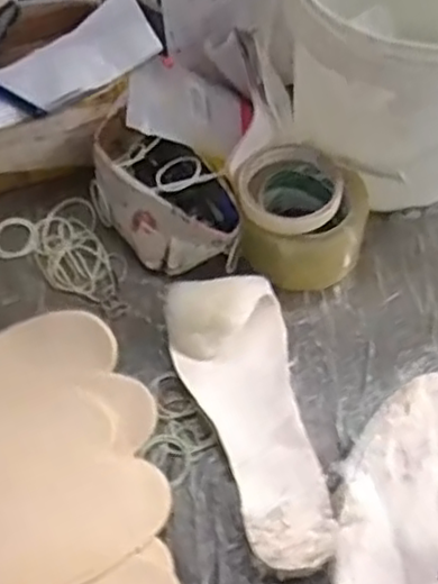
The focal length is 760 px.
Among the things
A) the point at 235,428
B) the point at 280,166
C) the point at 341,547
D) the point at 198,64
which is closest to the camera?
the point at 341,547

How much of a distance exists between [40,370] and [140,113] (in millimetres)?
233

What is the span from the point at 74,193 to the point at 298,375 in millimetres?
280

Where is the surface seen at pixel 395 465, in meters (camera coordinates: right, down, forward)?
(0.134, 0.132, 0.563)

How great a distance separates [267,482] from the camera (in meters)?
0.55

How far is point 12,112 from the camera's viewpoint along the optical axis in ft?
2.25

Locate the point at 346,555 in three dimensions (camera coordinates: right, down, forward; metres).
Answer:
(0.091, 0.187, 0.524)

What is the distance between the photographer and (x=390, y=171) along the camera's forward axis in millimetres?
635

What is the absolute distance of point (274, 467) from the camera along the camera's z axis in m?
0.56

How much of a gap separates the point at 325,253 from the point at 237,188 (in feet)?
0.32

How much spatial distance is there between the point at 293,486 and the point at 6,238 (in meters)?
0.35

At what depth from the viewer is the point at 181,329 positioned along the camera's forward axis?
615 millimetres

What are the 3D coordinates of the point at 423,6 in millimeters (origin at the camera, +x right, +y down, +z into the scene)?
(185, -256, 701)

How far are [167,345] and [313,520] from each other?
0.617ft

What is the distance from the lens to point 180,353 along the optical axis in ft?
2.02

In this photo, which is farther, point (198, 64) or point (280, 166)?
point (198, 64)

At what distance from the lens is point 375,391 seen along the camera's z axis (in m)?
0.61

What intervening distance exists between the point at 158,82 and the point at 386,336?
0.30 meters

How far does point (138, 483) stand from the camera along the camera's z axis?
22.10 inches

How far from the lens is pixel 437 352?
0.63 meters

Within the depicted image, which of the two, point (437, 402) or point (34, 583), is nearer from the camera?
point (34, 583)

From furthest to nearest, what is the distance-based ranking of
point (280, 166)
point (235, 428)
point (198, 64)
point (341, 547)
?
point (198, 64), point (280, 166), point (235, 428), point (341, 547)

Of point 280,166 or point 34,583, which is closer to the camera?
point 34,583
